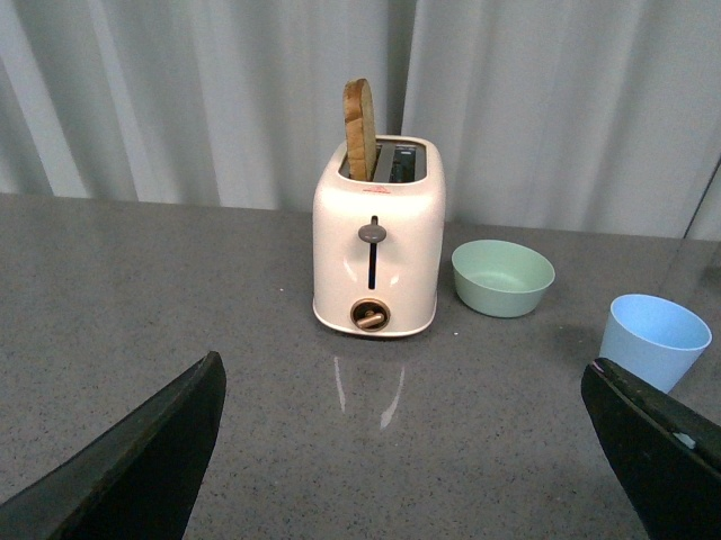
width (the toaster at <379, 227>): 0.121 meters.
